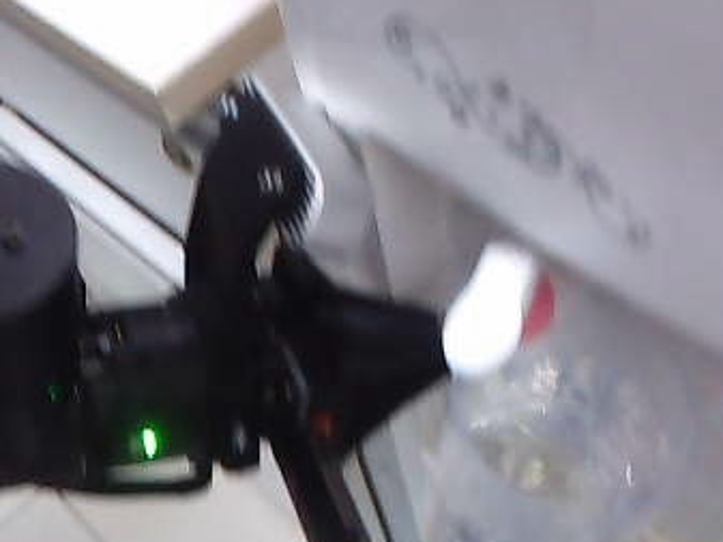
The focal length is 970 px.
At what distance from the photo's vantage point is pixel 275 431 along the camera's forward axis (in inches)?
12.54

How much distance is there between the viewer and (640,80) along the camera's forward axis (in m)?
0.202

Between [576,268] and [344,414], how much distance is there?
10.1cm

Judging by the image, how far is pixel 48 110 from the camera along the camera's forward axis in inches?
25.84

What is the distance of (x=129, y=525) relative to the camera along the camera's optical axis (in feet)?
4.052

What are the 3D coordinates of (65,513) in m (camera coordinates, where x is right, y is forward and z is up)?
(-0.391, 1.260, -0.321)

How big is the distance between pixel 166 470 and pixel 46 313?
0.313 feet

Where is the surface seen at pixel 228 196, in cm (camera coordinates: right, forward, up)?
(-4.1, 29.7, 2.3)

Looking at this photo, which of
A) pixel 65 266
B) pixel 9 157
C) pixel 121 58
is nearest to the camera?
pixel 65 266

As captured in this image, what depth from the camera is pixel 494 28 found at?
22.5 centimetres

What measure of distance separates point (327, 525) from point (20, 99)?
1.675ft

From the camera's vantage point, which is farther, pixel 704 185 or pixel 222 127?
pixel 222 127

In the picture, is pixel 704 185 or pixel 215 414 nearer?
pixel 704 185

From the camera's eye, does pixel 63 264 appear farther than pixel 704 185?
Yes

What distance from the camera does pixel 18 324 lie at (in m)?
0.248

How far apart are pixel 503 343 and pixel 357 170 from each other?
0.088m

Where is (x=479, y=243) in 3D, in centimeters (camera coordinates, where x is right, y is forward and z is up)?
(3.6, 30.6, 0.9)

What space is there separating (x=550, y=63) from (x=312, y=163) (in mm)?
84

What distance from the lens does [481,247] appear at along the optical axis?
30.5 cm

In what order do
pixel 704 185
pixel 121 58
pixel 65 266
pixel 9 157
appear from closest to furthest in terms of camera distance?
pixel 704 185
pixel 65 266
pixel 121 58
pixel 9 157

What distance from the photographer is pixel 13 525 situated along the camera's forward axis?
126.0cm

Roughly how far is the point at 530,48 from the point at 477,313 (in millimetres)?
81

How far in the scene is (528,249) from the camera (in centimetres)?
28.1
